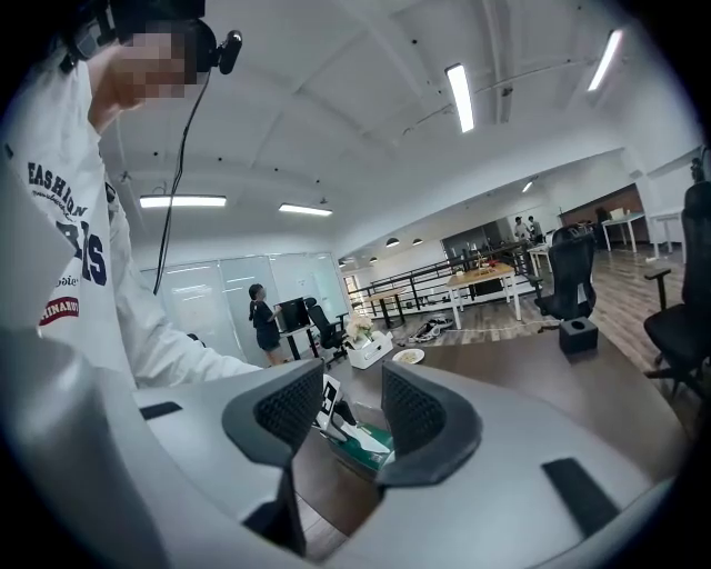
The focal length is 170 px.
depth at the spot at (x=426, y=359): 0.68 metres
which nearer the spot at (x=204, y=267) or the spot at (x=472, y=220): the spot at (x=204, y=267)
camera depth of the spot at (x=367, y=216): 4.52 metres
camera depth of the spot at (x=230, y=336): 2.61 metres
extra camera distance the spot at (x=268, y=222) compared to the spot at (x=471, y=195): 0.96 metres
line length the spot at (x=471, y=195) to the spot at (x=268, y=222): 4.71 metres
